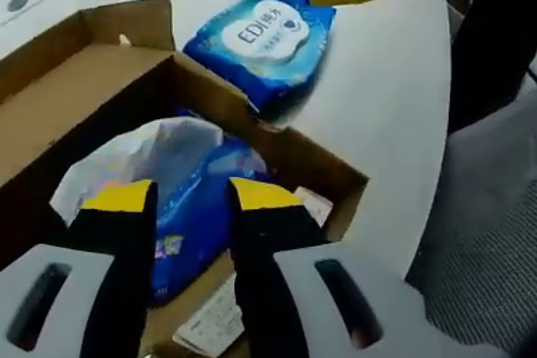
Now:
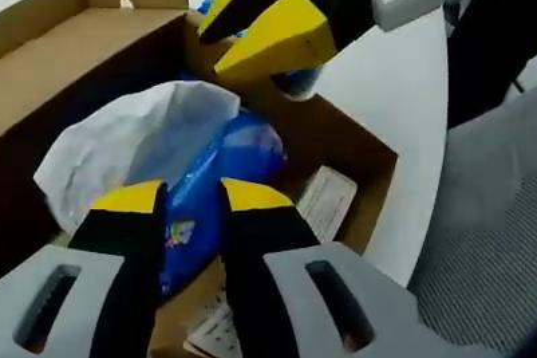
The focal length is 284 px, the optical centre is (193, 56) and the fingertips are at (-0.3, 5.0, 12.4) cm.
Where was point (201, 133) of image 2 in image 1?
[188, 161]
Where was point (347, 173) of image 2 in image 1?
[323, 193]
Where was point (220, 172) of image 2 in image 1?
[207, 192]
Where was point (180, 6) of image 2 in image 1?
[168, 47]
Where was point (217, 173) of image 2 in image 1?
[205, 193]
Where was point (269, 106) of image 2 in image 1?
[251, 135]
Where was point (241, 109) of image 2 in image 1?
[226, 138]
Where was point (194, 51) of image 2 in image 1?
[184, 86]
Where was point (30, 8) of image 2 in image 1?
[40, 46]
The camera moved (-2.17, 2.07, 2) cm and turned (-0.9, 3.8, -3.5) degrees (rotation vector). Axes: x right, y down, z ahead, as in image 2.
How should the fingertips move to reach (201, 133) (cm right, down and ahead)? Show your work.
Match in image 1: (188, 161)
Lens distortion: small
With the camera's turn undone = (188, 161) rotated by (0.9, -3.8, 3.5) degrees = (163, 155)
Parallax in x = 163 - 201 = -38 px
Pixels from centre = 163 - 193 = -30 px
Depth = (focal length * move right - pixels from centre * move ahead) / parallax = (284 * (-2.17) - (-30) * 2) / (-38) = (-616.28 - (-60)) / (-38) = -556.28 / (-38) = 14.6 cm
Right of the camera = (x - centre x) * depth / focal length = (201 - 193) * 14.6 / 284 = 0.4 cm
Down from the camera = (y - centre y) * depth / focal length = (133 - 56) * 14.6 / 284 = 4.0 cm
Offset = (right, down, depth) - fingertips = (0.4, 4.0, 14.6) - (-0.3, 5.0, 12.4) = (0.7, -1.0, 2.2) cm
Would the fingertips close on that exact spot? no
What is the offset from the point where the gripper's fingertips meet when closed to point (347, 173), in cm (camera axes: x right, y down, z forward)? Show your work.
Match in image 1: (323, 193)
Lens distortion: too large to triangulate
Depth by eye ~ 13.8 cm
Right of the camera ~ 9.0 cm
Down from the camera ~ 6.8 cm
Offset = (right, down, depth) - fingertips = (9.0, 6.8, 13.8) - (-0.3, 5.0, 12.4) = (9.3, 1.8, 1.4) cm
Would the fingertips close on that exact spot? no
